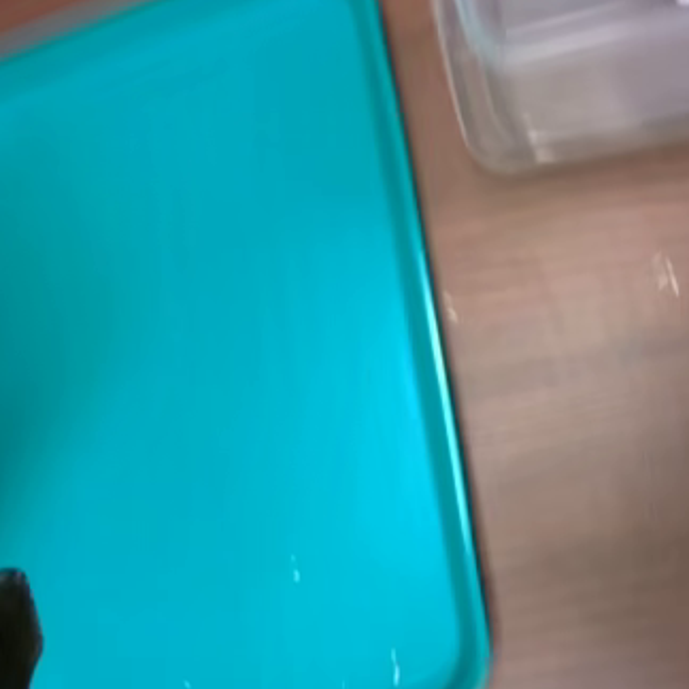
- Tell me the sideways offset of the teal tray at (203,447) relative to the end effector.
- Maybe 0.088 metres to the left.
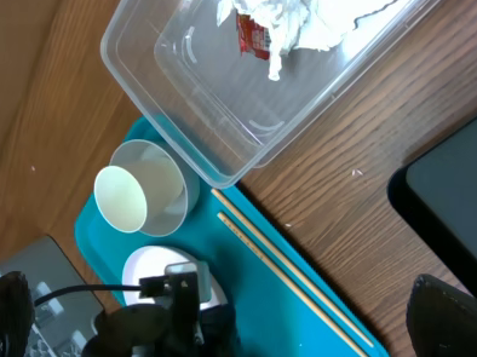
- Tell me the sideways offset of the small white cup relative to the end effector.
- Maybe 0.084 metres to the left.
